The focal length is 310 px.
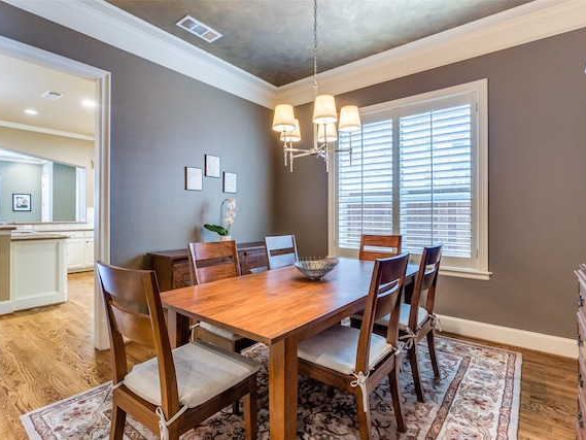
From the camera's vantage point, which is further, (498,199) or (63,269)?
(63,269)

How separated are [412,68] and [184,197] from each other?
2.83m

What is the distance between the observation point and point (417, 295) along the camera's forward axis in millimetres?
1874

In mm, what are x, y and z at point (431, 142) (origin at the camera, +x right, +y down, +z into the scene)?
(1422, -800, 3244)

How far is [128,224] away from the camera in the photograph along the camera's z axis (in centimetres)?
285

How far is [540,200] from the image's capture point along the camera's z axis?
9.04 ft

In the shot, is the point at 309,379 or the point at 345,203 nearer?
the point at 309,379

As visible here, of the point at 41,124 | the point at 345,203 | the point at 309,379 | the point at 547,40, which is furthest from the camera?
the point at 41,124

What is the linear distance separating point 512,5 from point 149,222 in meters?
3.76

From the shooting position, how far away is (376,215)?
3.64m

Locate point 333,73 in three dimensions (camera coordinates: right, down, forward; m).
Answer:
(0.49, -1.81, 3.84)

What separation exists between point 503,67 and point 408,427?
308 cm

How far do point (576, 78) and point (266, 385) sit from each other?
3430 mm

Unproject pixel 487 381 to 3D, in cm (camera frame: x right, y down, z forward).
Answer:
(137, 114, 223)

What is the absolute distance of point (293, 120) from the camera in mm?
2230

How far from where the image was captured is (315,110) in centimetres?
203

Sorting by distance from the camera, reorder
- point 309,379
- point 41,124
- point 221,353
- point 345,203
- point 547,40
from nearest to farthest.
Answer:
1. point 221,353
2. point 309,379
3. point 547,40
4. point 345,203
5. point 41,124

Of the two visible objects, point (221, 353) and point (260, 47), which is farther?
point (260, 47)

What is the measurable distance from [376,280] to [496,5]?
277 centimetres

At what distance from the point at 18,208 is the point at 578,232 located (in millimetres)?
11009

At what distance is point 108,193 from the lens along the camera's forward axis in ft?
8.82

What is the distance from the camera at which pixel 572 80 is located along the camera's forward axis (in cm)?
262

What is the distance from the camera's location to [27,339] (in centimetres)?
285
